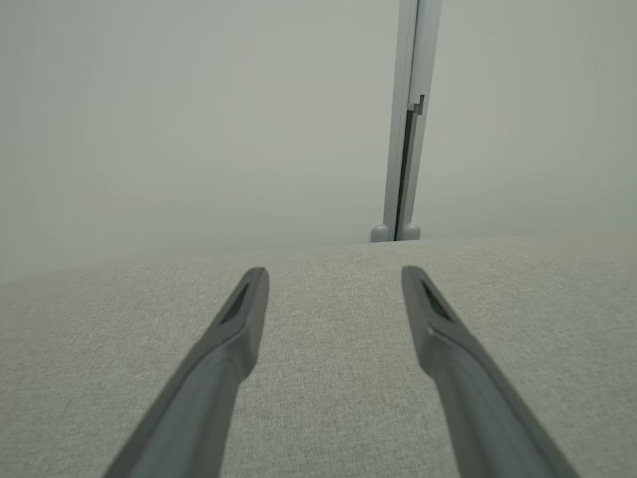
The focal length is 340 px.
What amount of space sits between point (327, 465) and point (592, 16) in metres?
0.844

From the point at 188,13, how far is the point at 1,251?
0.622 meters

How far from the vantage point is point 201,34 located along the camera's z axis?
1.884ft

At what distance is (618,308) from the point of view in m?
0.270

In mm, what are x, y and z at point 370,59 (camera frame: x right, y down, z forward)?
(96, -324, 604)

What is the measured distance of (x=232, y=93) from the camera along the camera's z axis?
0.617 m

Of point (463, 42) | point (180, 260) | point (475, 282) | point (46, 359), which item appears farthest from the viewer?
point (463, 42)

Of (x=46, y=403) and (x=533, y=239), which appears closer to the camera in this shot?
(x=46, y=403)

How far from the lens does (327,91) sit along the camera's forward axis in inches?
24.59

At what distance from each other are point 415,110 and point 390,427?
606 millimetres

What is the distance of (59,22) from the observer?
1.818ft

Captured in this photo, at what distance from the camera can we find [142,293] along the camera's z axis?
333mm

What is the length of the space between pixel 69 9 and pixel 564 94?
0.902m

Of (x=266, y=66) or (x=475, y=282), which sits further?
(x=266, y=66)

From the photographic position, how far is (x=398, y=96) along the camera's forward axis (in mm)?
634

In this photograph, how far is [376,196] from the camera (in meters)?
0.722

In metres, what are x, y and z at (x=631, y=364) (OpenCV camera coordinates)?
(0.229, 0.092, 0.214)

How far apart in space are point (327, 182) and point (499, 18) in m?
0.434

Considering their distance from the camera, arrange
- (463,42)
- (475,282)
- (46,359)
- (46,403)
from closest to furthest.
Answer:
(46,403) < (46,359) < (475,282) < (463,42)

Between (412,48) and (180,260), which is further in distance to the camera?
(412,48)

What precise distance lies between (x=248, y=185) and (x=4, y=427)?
542 millimetres

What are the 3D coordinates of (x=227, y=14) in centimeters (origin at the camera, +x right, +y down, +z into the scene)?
(-14.7, -36.9, 56.4)

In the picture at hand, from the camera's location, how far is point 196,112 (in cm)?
62.9
